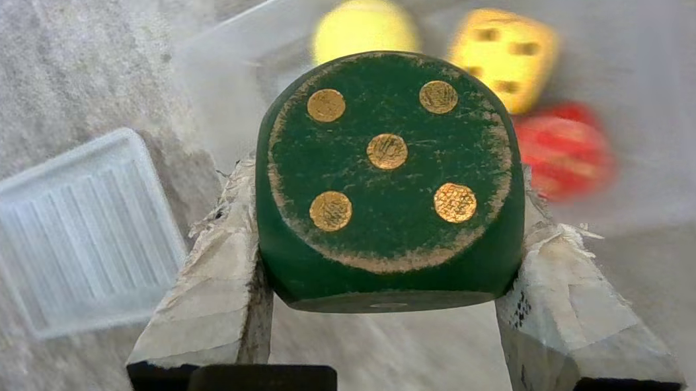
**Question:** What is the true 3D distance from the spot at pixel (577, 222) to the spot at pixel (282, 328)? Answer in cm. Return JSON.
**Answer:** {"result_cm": 26.1}

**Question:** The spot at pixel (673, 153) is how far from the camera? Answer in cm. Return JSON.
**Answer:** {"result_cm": 26.6}

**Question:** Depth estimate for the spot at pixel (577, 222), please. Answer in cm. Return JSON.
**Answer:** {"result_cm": 29.2}

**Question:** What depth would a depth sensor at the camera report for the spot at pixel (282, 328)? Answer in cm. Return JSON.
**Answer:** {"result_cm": 39.2}

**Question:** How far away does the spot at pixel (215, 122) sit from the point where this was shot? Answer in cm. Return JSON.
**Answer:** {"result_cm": 36.9}

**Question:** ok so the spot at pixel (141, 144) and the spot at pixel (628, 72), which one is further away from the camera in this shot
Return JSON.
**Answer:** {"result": "spot at pixel (141, 144)"}

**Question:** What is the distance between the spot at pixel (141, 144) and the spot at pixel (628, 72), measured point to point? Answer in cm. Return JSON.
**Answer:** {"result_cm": 39.0}

